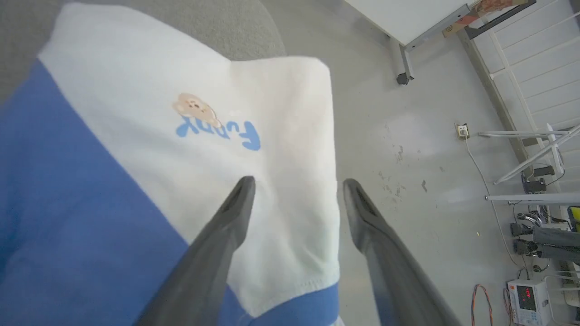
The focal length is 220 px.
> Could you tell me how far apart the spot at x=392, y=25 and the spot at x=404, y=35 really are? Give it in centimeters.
Roughly 7.9 centimeters.
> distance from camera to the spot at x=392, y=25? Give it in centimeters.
That's 96.5 centimeters.
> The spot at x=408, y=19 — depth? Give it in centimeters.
The depth is 93.0 centimeters.
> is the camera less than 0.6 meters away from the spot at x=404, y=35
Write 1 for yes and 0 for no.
0
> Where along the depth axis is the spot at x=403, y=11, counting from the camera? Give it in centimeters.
It's about 90.4 centimeters away.
